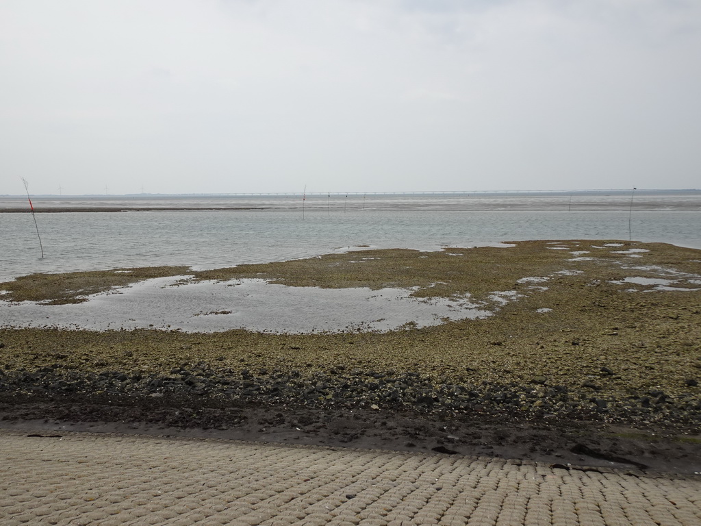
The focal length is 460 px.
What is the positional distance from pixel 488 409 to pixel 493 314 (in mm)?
6975

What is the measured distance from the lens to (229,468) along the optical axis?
6.16 m

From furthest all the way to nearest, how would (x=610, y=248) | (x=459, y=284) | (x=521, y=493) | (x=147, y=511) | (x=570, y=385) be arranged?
(x=610, y=248) > (x=459, y=284) > (x=570, y=385) > (x=521, y=493) > (x=147, y=511)

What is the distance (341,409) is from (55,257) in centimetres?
2789

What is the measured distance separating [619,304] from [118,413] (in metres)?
15.3

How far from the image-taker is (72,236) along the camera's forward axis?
4378 cm

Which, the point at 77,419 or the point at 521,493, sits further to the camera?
the point at 77,419

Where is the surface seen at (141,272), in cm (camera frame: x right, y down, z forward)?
(-1062, 47, 2339)

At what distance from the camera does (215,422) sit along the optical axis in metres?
8.03

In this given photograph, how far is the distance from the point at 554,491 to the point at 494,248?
27914mm

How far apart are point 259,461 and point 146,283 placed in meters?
16.3

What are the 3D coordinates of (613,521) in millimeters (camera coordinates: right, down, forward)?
(2800, 2756, 4914)

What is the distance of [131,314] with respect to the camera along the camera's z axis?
50.0ft

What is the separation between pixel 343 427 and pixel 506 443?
2.65 metres

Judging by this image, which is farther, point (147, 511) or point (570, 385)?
point (570, 385)

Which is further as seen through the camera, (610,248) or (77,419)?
(610,248)

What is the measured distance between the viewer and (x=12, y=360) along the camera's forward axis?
35.1 feet

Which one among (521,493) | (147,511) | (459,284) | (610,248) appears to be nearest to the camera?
(147,511)

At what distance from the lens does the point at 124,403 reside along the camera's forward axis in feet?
28.5

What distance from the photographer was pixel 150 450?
6.82 metres

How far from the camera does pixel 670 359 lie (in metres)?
10.3

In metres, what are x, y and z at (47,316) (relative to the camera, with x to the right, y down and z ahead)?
(-9.71, 1.72, 14.77)

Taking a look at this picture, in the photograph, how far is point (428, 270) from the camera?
2344 centimetres
